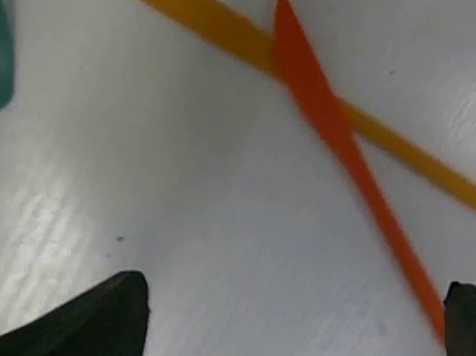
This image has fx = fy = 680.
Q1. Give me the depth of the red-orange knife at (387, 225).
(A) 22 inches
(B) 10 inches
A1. (B)

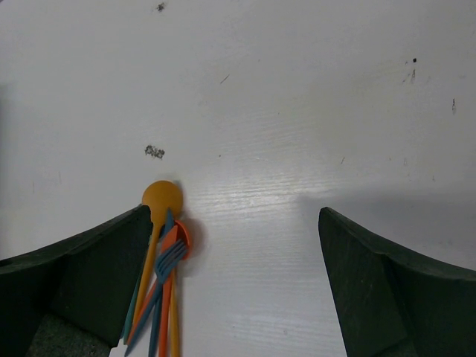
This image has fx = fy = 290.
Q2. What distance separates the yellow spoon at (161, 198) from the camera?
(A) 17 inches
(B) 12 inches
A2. (B)

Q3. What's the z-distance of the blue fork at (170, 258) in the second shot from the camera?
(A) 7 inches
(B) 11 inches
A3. (B)

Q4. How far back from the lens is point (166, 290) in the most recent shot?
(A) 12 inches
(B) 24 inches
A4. (A)

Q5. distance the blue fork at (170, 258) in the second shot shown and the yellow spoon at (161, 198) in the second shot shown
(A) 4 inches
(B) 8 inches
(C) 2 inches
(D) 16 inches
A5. (C)

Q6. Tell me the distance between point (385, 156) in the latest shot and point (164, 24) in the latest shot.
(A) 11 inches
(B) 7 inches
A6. (A)

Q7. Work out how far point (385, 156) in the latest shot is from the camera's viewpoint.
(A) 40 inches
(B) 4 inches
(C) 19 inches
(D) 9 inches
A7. (D)

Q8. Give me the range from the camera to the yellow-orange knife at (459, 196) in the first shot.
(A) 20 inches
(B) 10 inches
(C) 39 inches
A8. (B)

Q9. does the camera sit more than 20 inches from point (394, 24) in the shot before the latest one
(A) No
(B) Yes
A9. (A)

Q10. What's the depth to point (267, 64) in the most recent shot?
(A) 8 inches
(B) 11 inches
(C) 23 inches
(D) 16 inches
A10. (B)

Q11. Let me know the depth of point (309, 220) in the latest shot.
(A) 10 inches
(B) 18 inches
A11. (A)

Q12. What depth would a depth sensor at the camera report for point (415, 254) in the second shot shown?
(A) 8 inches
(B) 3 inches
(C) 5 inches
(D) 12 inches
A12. (B)

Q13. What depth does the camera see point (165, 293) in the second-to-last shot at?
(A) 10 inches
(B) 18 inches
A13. (A)

